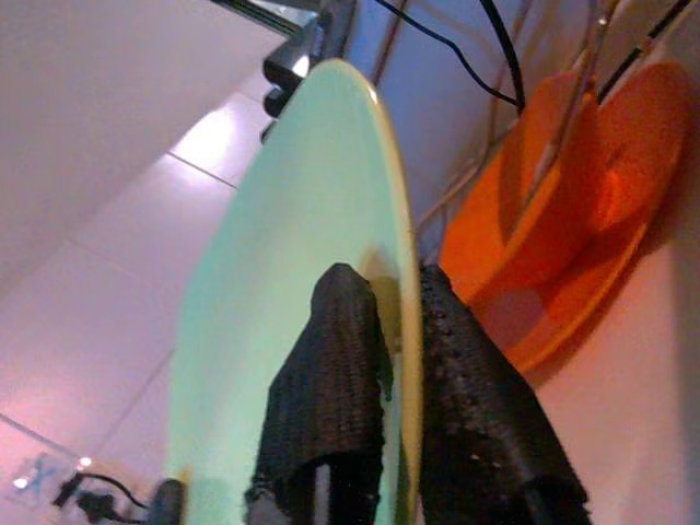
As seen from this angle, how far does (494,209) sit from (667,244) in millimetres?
177

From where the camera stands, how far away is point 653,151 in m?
0.234

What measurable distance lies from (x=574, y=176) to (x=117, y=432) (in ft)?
2.512

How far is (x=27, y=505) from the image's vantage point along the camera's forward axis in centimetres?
65.9

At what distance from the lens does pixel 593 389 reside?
20.1cm

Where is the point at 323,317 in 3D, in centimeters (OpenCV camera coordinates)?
(-0.4, 1.0, 7.3)

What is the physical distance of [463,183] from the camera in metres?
0.487

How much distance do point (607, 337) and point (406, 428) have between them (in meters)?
0.186

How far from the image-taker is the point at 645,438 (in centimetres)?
16.3

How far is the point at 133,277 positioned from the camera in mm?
852

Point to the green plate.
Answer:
(295, 329)

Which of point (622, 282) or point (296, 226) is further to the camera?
point (622, 282)

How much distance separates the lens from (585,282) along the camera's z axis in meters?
0.241

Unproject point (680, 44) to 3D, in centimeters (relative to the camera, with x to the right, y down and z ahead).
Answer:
(21.5, -13.6, 28.4)

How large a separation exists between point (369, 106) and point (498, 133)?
0.370m

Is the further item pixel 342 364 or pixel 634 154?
pixel 634 154

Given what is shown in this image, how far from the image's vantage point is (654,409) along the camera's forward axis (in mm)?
166

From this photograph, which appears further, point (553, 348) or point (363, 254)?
point (553, 348)
